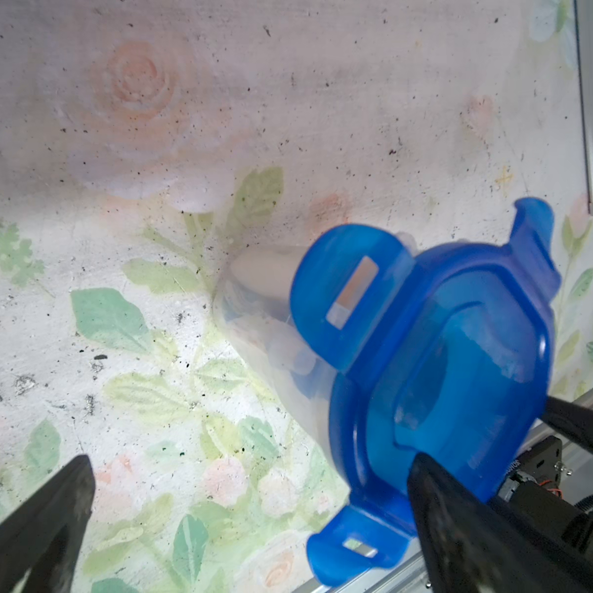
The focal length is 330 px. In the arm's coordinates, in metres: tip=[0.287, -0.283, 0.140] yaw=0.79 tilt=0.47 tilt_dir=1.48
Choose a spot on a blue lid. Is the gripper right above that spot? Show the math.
Blue lid: at (460, 291)
Going straight down, the gripper lands at: (180, 336)
Offset right in the image ≈ 0.060 m
Offset up in the image ≈ 0.048 m
Image right, in the arm's axes = (cos(yaw), sin(yaw)) = (cos(0.79), sin(0.79)) = (0.704, 0.710)
Image up, in the arm's axes = (-sin(yaw), cos(yaw)) = (-0.710, 0.704)
Move = offset right × image right + offset up × image up = 0.060 × (0.704, 0.710) + 0.048 × (-0.710, 0.704) = (0.008, 0.076) m
Goal = tip + move = (0.287, -0.283) + (0.008, 0.076) = (0.295, -0.207) m
Length of the move = √(0.008² + 0.076²) = 0.076 m
Lined up (within 0.02 m)? 0.076 ≥ 0.02, so no
